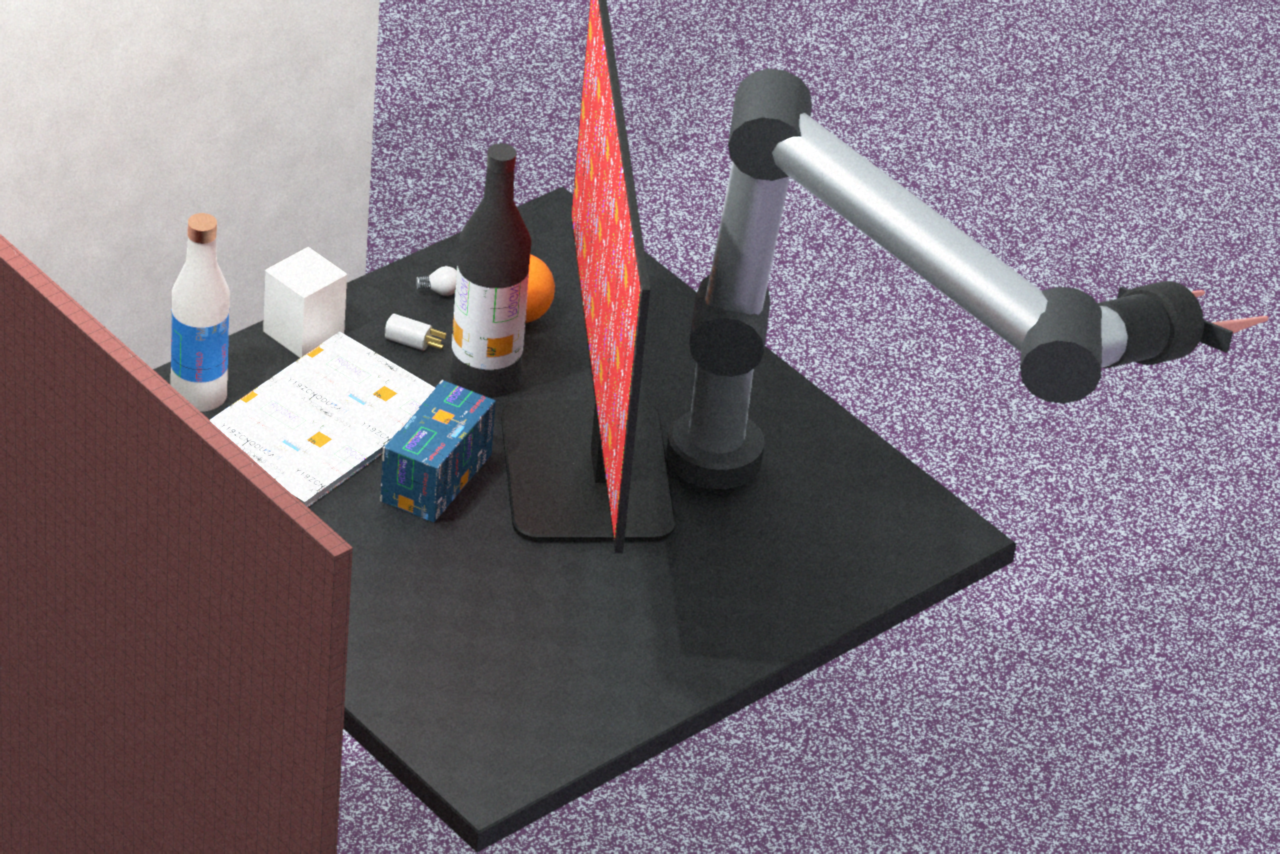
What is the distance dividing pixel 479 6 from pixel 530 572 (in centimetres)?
240.7

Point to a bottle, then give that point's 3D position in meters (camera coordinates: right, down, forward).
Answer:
[200, 320], at (-0.458, -0.111, 4.713)

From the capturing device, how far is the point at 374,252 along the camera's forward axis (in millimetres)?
6426

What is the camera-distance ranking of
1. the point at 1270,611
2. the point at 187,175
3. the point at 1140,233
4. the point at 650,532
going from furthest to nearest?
the point at 1140,233, the point at 1270,611, the point at 187,175, the point at 650,532

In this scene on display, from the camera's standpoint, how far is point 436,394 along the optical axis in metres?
4.728

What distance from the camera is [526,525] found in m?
4.681

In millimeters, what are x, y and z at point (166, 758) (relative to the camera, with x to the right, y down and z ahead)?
(-455, 318, 4345)

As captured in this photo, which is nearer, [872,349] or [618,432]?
[618,432]

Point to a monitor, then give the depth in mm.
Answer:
(596,436), 4726 mm

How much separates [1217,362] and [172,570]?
2542 millimetres

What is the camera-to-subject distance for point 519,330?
189.38 inches

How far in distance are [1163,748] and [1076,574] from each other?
0.336 metres

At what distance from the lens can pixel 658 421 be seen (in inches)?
189.98

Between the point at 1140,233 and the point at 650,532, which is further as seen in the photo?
the point at 1140,233

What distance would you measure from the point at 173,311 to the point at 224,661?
0.658 metres

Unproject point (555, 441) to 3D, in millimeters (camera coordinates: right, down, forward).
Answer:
(-89, 15, 4787)

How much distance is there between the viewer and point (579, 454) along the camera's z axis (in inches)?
187.94

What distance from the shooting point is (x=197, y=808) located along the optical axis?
4.334 m

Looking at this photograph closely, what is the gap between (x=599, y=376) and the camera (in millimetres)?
4611
